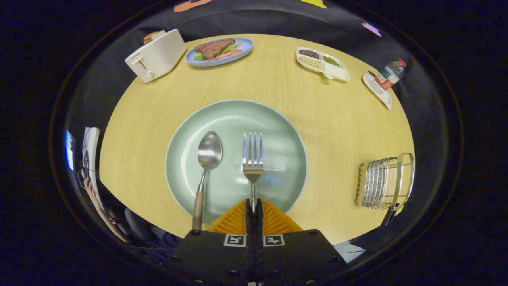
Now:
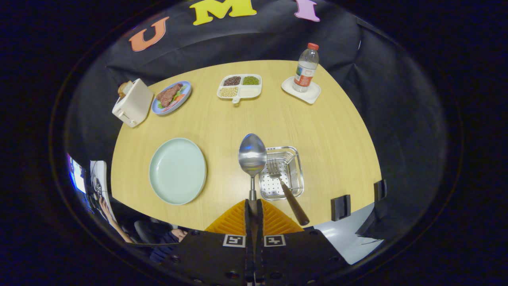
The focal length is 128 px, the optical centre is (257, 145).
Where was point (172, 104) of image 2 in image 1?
[220, 56]
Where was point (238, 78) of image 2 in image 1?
[316, 54]
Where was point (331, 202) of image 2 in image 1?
[388, 209]
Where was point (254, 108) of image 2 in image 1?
[345, 93]
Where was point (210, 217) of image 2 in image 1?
hidden
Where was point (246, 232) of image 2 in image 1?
on the gripper
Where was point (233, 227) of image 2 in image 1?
on the gripper
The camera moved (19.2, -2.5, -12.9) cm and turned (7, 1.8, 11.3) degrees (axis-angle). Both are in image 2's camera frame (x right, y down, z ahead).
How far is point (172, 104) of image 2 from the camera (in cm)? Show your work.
In image 1: (220, 56)
Lens distortion: too large to triangulate
Depth ≈ 40.4 cm
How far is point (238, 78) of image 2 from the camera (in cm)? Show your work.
In image 1: (316, 54)
Lens distortion: too large to triangulate
Depth ≈ 44.4 cm
